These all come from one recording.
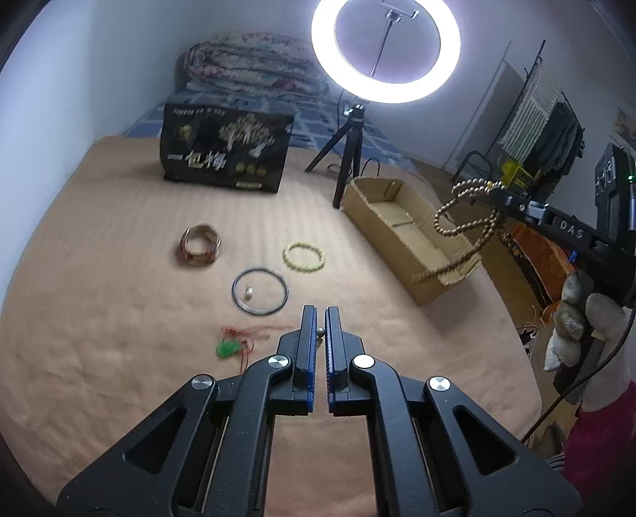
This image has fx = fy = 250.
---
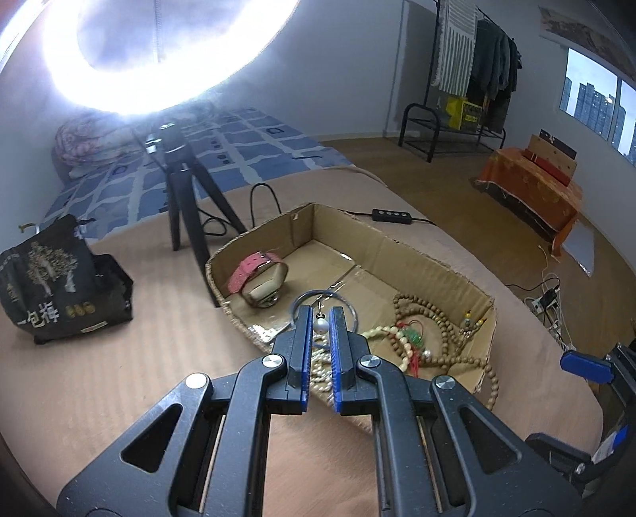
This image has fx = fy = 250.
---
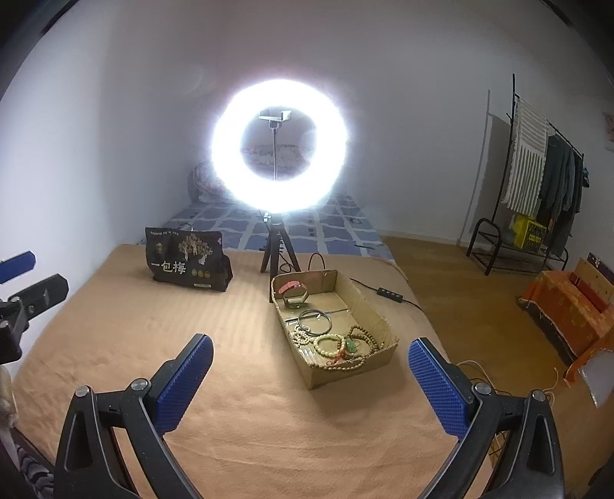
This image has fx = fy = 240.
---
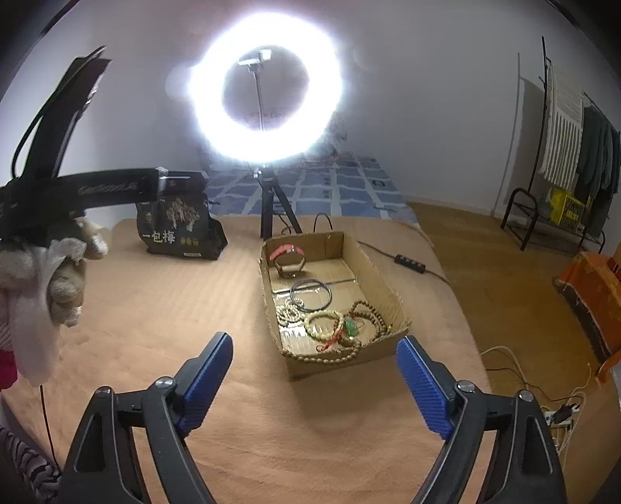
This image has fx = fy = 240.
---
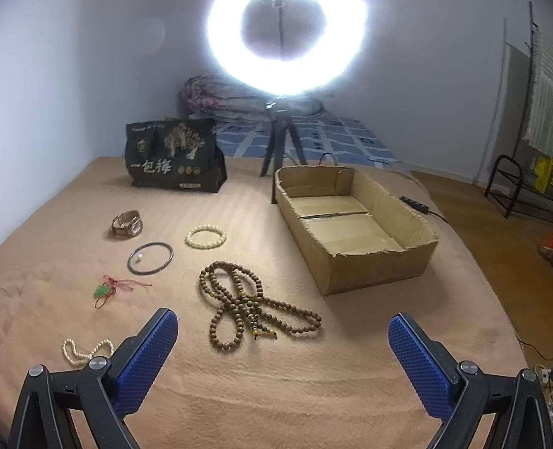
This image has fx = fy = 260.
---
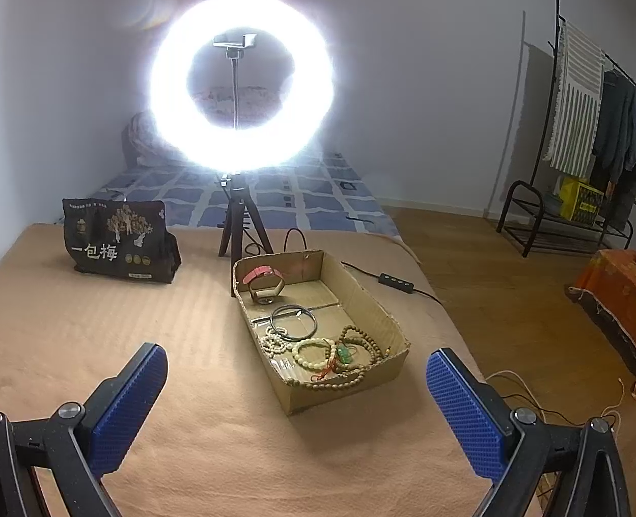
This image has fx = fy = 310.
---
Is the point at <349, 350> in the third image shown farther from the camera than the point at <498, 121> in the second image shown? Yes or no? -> no
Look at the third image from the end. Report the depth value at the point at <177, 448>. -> approx. 1.7 inches
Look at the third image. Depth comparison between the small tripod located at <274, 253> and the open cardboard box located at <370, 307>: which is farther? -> the small tripod
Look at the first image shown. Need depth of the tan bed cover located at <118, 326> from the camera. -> approx. 8.0 inches
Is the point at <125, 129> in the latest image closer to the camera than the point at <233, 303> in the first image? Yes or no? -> no
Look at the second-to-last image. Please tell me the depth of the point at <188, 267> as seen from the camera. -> approx. 12.6 inches
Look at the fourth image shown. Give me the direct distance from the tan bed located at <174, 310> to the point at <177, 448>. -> approx. 15.3 inches
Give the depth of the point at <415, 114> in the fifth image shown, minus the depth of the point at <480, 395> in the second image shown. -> 51.9 inches
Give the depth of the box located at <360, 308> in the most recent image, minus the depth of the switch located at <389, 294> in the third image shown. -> -4.6 inches
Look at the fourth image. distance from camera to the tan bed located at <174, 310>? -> approx. 14.6 inches
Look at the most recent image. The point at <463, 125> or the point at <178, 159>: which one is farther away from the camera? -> the point at <463, 125>
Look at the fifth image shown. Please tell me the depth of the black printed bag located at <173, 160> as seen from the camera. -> approx. 19.5 inches
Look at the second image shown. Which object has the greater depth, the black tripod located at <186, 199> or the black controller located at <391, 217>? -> the black controller
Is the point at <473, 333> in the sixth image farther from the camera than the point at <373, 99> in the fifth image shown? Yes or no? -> no
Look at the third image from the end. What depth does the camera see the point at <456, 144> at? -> approx. 53.2 inches
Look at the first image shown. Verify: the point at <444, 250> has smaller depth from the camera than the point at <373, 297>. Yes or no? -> no
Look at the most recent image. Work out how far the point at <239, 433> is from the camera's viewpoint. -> approx. 11.9 inches
